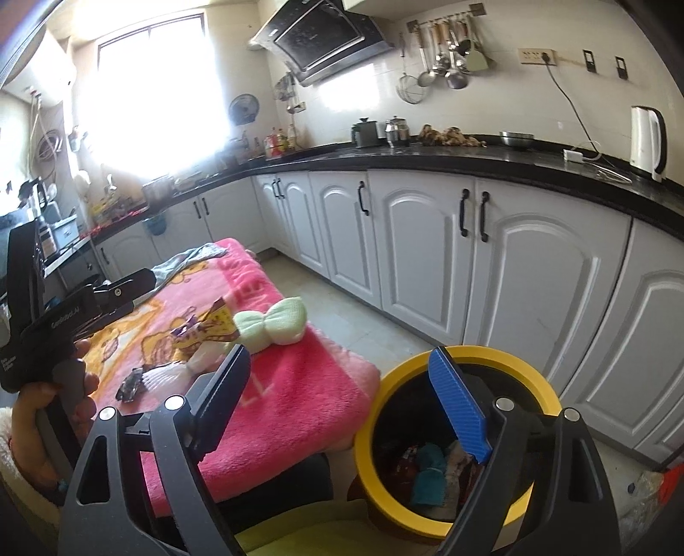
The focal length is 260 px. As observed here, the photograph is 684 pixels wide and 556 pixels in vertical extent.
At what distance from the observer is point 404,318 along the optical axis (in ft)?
3.356

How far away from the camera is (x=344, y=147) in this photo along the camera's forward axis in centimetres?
155.2

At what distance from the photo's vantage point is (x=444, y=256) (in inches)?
28.55

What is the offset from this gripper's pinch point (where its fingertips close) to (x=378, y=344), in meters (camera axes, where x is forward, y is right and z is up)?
(0.972, 0.168, -0.233)

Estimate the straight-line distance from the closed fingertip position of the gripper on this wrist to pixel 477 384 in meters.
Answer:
0.068

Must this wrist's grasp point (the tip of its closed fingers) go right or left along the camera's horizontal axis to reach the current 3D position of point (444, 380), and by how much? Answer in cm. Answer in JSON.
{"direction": "right", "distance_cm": 4.3}

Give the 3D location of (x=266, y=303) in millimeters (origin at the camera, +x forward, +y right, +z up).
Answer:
(462, -133, -41)

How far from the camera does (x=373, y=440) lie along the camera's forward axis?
0.281 meters

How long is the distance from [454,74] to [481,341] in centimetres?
112.3

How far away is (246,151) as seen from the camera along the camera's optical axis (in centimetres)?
203.4

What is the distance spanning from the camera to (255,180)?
172.6 cm

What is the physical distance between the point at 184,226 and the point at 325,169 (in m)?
1.156

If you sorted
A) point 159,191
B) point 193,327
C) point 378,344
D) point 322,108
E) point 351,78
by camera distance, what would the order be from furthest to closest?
point 322,108, point 159,191, point 351,78, point 378,344, point 193,327

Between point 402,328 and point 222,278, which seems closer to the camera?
point 222,278

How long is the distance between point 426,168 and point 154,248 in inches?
67.43

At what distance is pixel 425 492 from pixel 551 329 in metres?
0.493

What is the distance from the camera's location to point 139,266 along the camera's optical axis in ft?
4.663

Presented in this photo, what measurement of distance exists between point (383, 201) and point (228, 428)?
0.777m

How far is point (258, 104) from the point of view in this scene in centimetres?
195.7

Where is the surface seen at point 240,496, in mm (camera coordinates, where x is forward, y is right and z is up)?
(209, -114, -247)

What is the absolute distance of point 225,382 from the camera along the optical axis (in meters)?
0.091

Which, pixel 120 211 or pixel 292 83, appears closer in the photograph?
pixel 120 211

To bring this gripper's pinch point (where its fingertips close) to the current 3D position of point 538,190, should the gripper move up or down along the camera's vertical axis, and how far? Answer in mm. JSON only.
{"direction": "up", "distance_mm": 227}

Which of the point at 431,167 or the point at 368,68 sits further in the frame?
the point at 368,68

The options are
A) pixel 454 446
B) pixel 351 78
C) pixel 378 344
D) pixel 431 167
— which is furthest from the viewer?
pixel 351 78

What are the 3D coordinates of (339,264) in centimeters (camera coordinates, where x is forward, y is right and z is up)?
(127.5, -0.1, 8.4)

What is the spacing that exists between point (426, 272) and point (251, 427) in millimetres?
711
